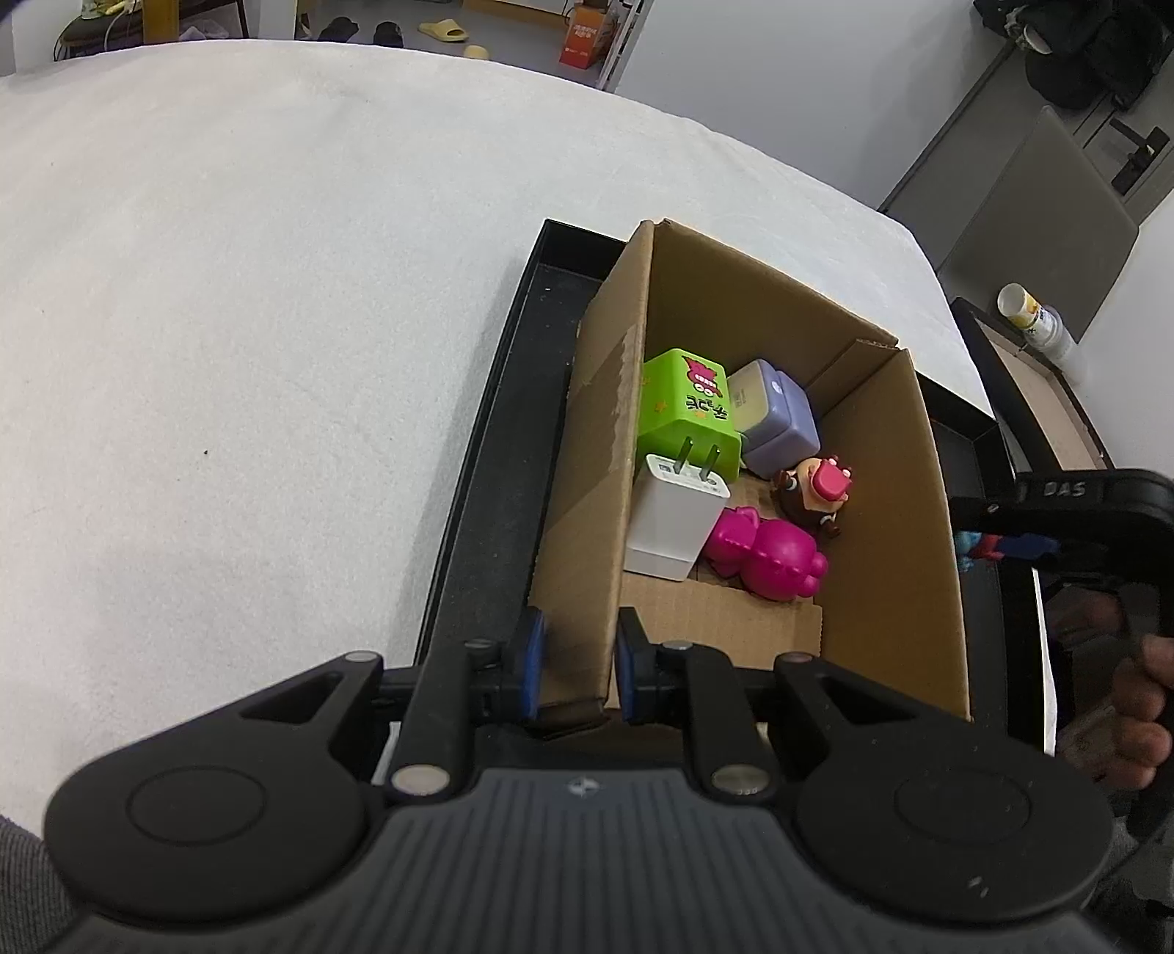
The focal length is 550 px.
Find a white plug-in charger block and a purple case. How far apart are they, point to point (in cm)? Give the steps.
White plug-in charger block: at (679, 508), depth ≈ 20.5 cm
Purple case: at (784, 439), depth ≈ 23.9 cm
Difference in the image plane ≈ 6.3 cm
Depth difference = 23.9 - 20.5 = 3.4 cm
Total distance = sqrt(difference in the image plane^2 + depth difference^2) = sqrt(6.3^2 + 3.4^2) = 7.2 cm
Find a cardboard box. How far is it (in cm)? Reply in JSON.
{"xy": [886, 607], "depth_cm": 20.2}
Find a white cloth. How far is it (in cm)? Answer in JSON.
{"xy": [263, 256], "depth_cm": 25.2}
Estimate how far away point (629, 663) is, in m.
0.105
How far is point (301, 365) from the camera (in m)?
0.229
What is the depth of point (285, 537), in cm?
19.1
